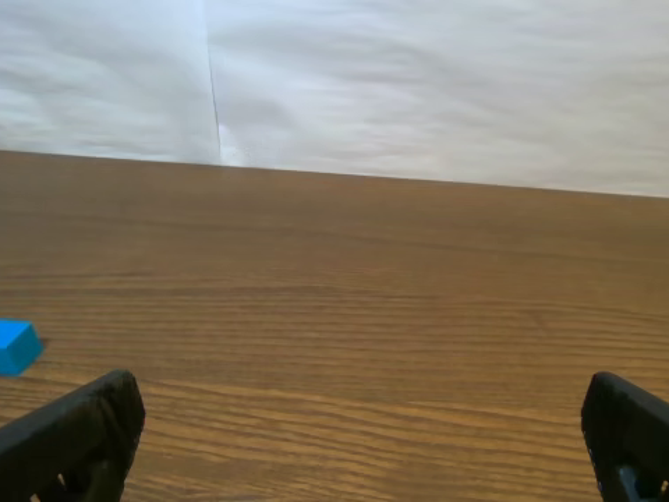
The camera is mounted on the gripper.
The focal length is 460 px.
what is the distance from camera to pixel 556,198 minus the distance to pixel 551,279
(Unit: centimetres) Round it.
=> 15cm
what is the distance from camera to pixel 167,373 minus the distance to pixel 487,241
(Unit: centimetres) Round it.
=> -16cm
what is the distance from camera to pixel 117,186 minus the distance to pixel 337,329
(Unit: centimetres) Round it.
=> 22cm
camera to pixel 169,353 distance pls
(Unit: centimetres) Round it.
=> 35cm
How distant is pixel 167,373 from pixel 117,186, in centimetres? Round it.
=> 35cm
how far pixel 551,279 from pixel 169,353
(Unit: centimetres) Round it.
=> 35cm
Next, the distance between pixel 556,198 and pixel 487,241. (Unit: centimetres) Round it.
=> 17cm
